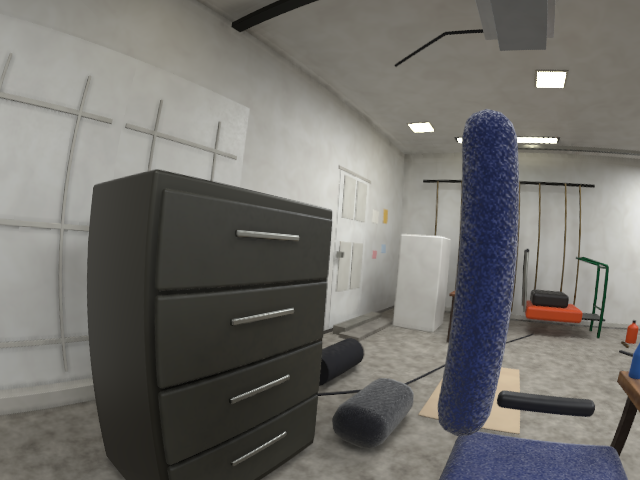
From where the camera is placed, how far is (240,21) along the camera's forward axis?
239.0 centimetres

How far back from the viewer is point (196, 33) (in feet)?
7.47

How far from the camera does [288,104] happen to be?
11.143ft

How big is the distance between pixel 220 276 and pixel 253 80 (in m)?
2.53

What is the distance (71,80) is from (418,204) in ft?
20.18

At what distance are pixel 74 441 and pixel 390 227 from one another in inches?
227.84

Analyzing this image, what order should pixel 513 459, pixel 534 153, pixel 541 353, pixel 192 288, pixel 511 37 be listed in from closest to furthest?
1. pixel 513 459
2. pixel 192 288
3. pixel 511 37
4. pixel 541 353
5. pixel 534 153

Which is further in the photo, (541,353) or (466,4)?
(541,353)

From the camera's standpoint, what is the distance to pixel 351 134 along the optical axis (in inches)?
182.76

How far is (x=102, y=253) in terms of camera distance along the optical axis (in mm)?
1053

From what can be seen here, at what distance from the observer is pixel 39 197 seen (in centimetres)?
145.1

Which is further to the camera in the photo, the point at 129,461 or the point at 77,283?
the point at 77,283

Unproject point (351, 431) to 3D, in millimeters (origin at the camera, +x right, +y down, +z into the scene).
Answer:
(174, 1057, 1595)

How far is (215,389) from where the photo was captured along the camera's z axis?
3.406 ft

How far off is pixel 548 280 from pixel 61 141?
271.13 inches

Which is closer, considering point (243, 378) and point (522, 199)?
point (243, 378)

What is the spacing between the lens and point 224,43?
8.358 ft

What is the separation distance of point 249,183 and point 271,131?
63.2 centimetres

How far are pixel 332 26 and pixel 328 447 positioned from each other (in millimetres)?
3346

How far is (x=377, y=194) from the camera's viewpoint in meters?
5.54

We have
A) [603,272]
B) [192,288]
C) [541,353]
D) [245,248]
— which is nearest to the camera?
[192,288]

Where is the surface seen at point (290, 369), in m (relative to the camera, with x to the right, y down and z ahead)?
(-0.134, 0.588, 1.408)

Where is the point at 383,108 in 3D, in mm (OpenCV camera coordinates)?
(926, -1918, 4468)
